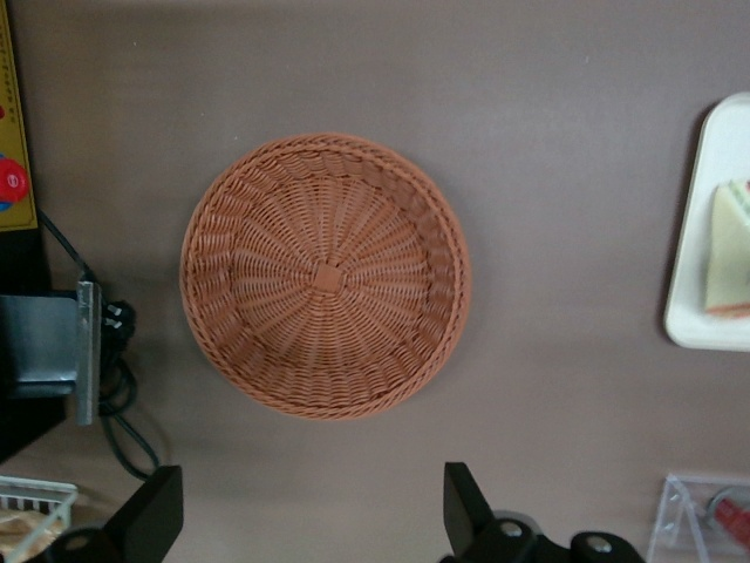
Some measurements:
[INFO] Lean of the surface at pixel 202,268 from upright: 30 deg
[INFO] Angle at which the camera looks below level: 79 deg
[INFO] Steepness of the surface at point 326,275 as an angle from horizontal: 4 deg
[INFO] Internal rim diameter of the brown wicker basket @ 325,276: 27.2 cm
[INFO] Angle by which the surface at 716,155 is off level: 2 deg
